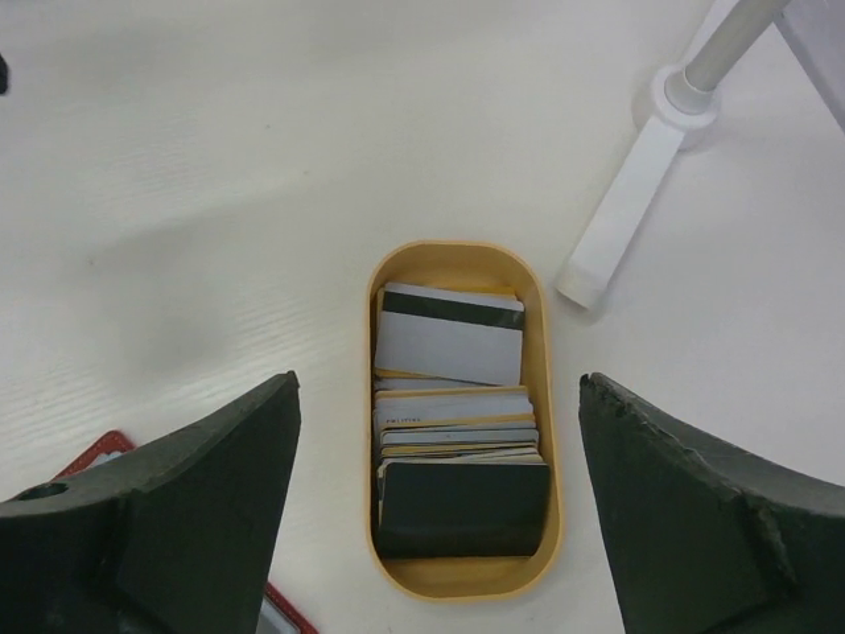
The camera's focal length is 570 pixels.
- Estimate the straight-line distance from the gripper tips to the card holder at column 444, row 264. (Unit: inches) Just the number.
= 7.9
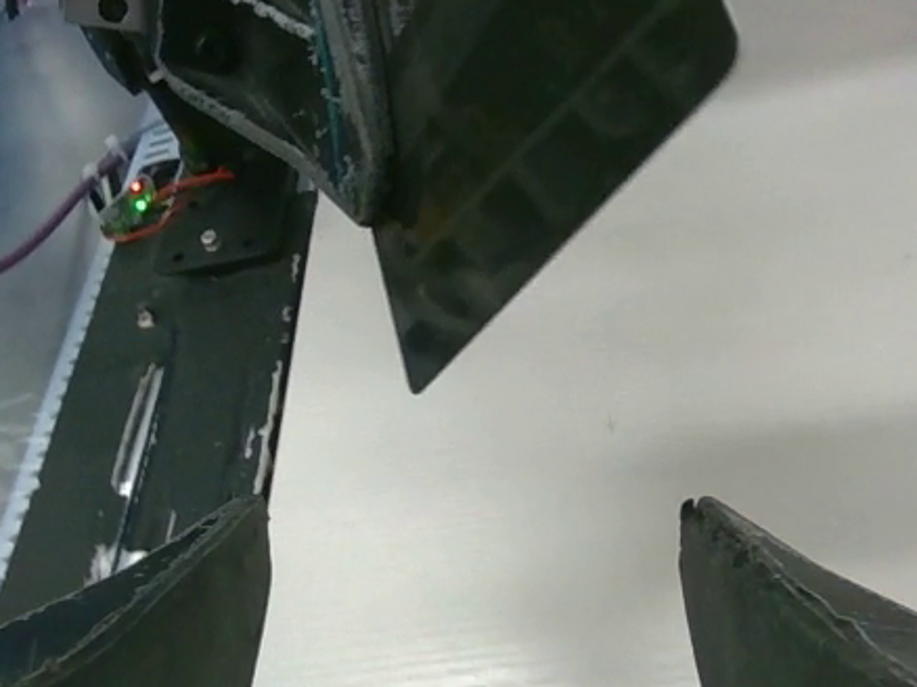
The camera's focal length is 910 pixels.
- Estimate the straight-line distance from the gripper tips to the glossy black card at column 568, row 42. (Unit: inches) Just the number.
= 3.0
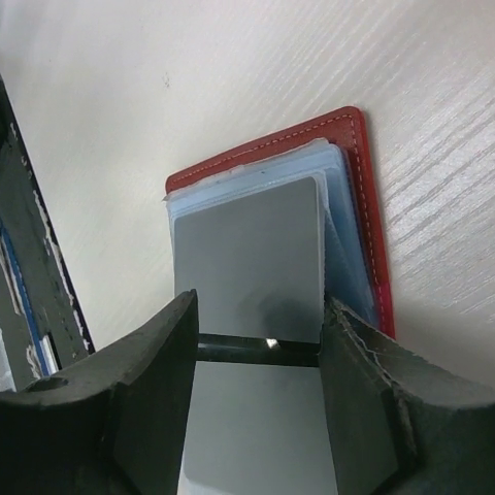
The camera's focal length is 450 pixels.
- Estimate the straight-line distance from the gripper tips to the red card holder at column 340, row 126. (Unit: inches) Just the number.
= 2.5
